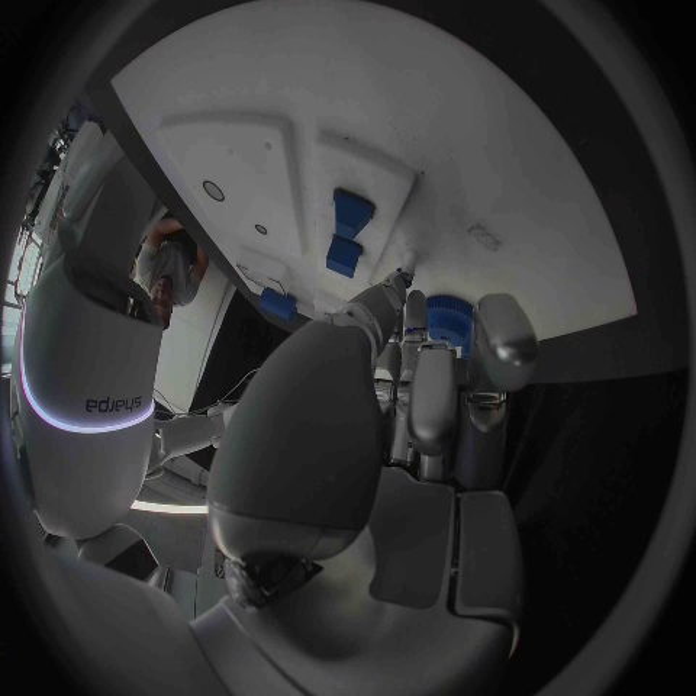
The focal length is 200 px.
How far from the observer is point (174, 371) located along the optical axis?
3.950 feet

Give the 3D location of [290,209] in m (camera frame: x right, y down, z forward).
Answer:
(-0.043, -0.079, 0.122)

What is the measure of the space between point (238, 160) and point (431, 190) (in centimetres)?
11.6

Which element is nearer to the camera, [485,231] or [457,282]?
[485,231]

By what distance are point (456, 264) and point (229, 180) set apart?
17.0 cm

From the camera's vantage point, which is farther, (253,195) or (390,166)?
(253,195)

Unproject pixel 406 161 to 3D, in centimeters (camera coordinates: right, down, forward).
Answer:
(2.7, -7.3, 7.6)

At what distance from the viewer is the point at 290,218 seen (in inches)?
5.15

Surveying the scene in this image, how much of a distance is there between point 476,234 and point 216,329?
175.8 cm

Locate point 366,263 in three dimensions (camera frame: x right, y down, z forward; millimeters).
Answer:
(12, -55, 149)

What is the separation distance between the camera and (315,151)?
0.253 feet

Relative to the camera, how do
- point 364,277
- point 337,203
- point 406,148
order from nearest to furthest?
point 406,148 → point 337,203 → point 364,277

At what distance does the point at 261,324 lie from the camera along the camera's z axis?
146.8 centimetres

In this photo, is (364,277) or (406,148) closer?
(406,148)

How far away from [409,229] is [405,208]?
1.5 cm

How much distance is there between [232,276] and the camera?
37.9 centimetres

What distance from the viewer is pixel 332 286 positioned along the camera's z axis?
230mm

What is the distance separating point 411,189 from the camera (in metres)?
0.087

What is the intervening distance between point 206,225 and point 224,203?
10.1 centimetres

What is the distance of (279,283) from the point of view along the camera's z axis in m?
0.224

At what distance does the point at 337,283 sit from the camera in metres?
0.219

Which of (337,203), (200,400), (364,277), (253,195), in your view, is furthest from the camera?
(200,400)
